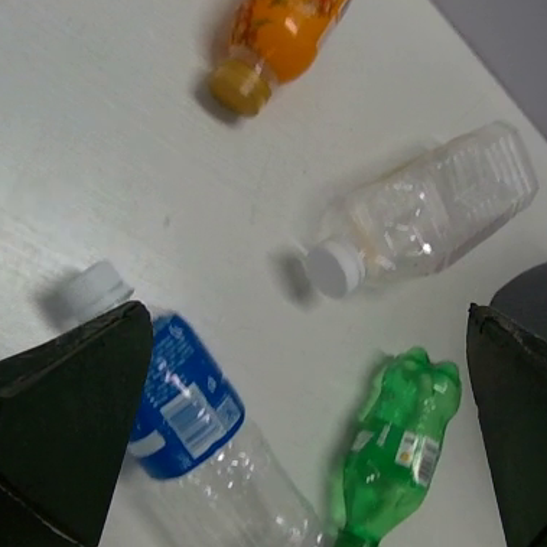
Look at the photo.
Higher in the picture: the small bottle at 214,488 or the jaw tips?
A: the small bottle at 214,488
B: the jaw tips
B
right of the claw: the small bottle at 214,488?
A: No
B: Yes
A
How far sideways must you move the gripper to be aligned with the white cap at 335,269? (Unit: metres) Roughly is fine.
Right 0.01 metres.
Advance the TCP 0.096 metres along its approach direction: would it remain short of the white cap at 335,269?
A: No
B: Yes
B
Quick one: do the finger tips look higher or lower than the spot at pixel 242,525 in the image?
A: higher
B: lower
A
